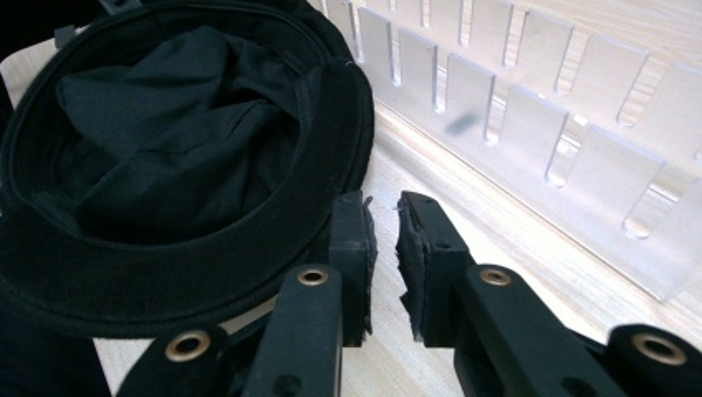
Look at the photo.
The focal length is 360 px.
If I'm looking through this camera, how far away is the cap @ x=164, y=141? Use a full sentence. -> The depth of the cap @ x=164, y=141 is 8.1 inches.
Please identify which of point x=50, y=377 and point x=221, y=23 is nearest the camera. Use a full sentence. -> Measured from the camera, the closer of point x=50, y=377 and point x=221, y=23 is point x=50, y=377.
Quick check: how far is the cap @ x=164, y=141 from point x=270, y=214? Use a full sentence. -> As the crow flies, the cap @ x=164, y=141 to point x=270, y=214 is 3.2 inches.
